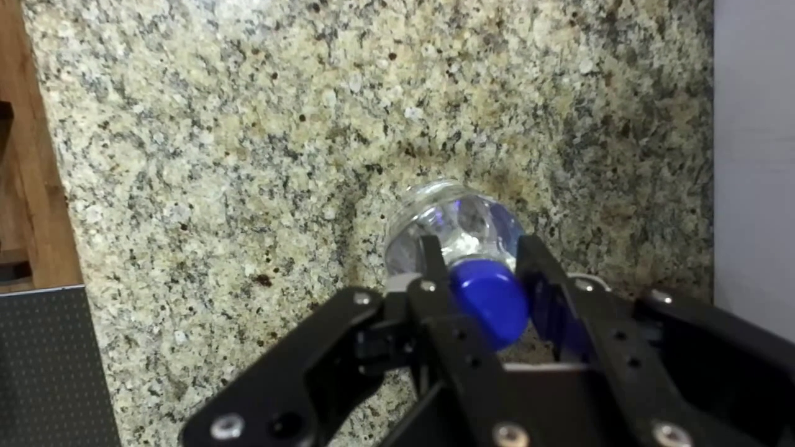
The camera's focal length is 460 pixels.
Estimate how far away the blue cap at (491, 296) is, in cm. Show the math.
Actual span: about 3.1 cm
Endpoints: (463, 260), (521, 334)
Span in pixels = sqrt((521 - 463)^2 + (334 - 260)^2) = 94 px
Depth = focal length * actual span / span in pixels = 460 * 3.1 / 94 = 15.2 cm
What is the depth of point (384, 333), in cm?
11.8
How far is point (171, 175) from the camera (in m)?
0.316
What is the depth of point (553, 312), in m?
0.136
